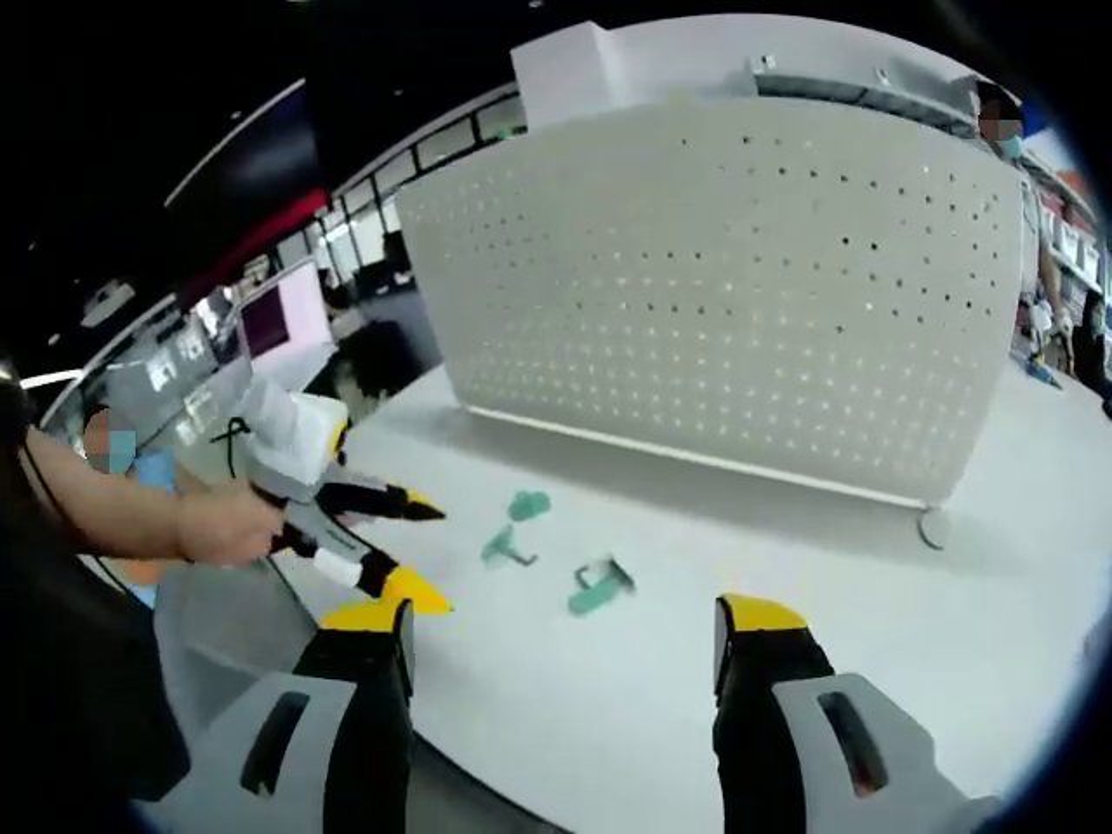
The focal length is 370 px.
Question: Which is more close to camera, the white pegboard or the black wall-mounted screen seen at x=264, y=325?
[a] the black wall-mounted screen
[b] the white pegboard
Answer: b

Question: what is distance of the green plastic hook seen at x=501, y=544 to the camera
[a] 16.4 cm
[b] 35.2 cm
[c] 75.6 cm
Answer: b

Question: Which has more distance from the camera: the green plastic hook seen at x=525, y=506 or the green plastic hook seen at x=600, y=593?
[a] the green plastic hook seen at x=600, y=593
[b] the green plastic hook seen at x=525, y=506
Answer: b

